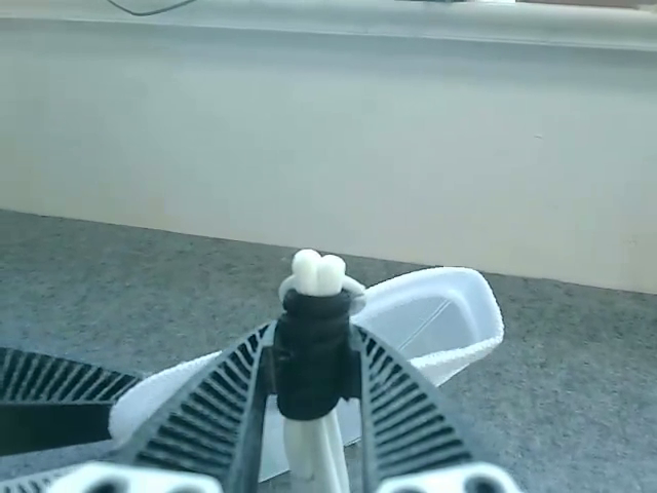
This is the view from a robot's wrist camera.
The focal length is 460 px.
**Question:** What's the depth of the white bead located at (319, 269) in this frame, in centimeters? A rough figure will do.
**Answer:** 11 cm

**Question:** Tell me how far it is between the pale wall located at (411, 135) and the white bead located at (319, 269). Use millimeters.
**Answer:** 393 mm

